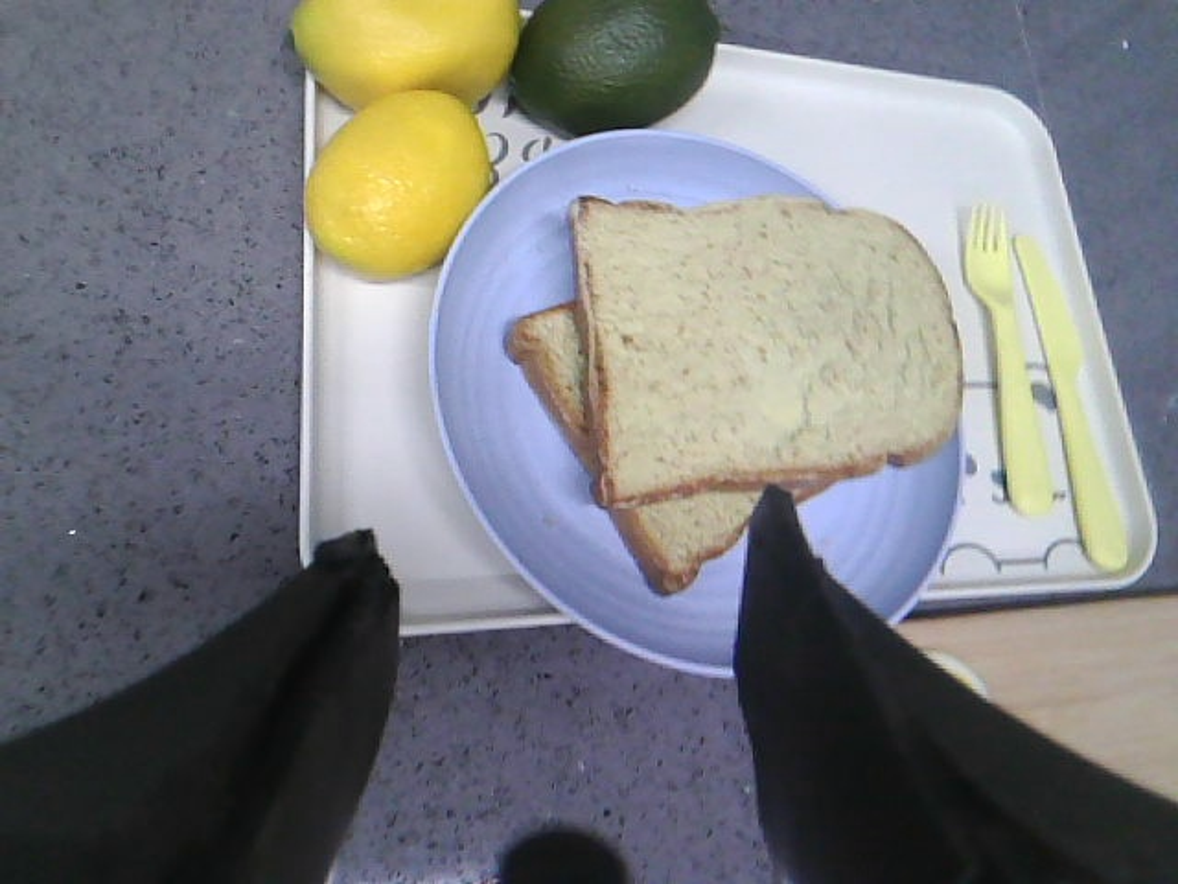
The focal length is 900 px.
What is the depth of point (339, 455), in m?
0.329
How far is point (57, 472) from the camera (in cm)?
30.2
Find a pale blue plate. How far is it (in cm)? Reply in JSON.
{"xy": [877, 529], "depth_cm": 37.2}
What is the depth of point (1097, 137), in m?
0.521
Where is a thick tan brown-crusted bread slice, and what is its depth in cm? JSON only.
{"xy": [770, 336], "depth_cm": 32.6}
